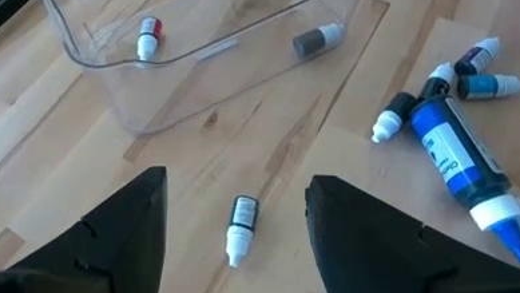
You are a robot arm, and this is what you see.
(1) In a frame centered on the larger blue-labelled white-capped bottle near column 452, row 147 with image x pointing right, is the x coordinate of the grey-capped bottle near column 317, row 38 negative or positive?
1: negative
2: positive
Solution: 1
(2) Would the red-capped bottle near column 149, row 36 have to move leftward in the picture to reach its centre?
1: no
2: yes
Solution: 1
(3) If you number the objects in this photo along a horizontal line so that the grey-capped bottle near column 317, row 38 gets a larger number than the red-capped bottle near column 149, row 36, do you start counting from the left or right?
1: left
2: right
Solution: 1
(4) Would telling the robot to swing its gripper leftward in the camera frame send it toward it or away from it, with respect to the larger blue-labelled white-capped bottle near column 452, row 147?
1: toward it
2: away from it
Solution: 2
